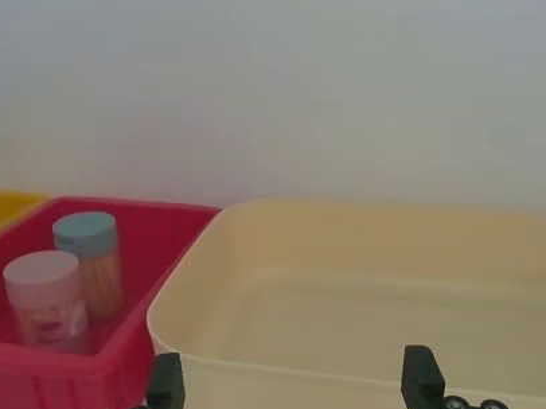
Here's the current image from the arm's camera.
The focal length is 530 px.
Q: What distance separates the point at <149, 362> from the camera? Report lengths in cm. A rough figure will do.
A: ~34 centimetres
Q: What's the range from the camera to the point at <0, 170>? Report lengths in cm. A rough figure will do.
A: ~61 centimetres
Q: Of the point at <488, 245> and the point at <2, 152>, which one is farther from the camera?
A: The point at <2, 152>
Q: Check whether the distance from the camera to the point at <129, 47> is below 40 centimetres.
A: Nope
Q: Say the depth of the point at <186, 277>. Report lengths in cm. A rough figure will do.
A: ~38 centimetres
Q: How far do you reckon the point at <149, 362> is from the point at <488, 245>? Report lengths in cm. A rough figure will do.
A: ~32 centimetres
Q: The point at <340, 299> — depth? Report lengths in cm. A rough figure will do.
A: ~48 centimetres
